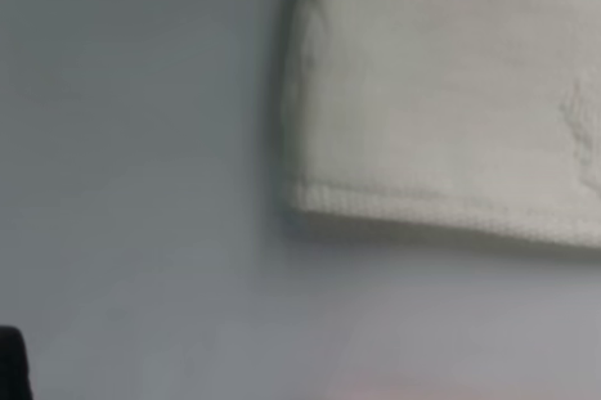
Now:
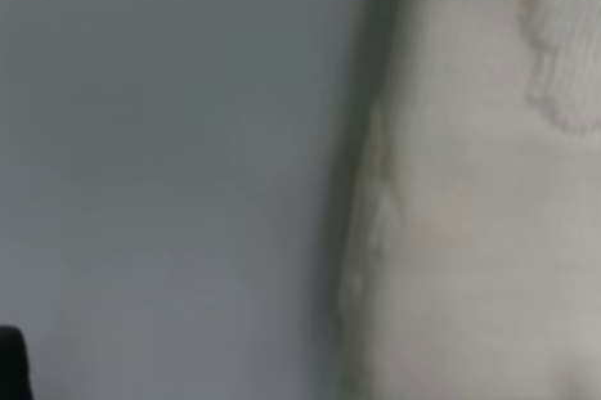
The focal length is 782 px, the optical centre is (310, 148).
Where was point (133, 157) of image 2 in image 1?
[121, 1]
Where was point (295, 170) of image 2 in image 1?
[249, 13]
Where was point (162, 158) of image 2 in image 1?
[144, 2]
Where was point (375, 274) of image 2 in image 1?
[307, 80]
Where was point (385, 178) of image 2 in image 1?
[314, 2]
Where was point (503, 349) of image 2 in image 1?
[409, 146]
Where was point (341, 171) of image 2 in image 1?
[285, 14]
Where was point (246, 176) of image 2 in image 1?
[210, 18]
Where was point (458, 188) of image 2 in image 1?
[371, 13]
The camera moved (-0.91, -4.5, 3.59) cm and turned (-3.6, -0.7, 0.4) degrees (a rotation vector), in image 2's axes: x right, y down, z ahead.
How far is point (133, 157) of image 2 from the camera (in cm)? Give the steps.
Same point in image 1: (121, 1)
Lens distortion: small
With the camera's turn undone = (121, 1) rotated by (3.6, 0.7, -0.4) degrees = (127, -49)
Disparity in y = -49 - 157 = -206 px
Pixels from centre = -49 - 148 = -197 px
Depth = (focal length · move down - pixels from centre · move ahead) / disparity = (782 · (-4.5) - (-197) · 3.59) / (-206) = (-3519 - (-707.23)) / (-206) = -2811.77 / (-206) = 13.6 cm
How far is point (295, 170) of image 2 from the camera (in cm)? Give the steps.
Same point in image 1: (249, 13)
Lens distortion: small
With the camera's turn undone = (249, 13) rotated by (3.6, 0.7, -0.4) degrees = (257, -38)
Disparity in y = -38 - 170 = -208 px
Pixels from centre = -38 - 148 = -186 px
Depth = (focal length · move down - pixels from centre · move ahead) / disparity = (782 · (-4.5) - (-186) · 3.59) / (-208) = (-3519 - (-667.74)) / (-208) = -2851.26 / (-208) = 13.7 cm
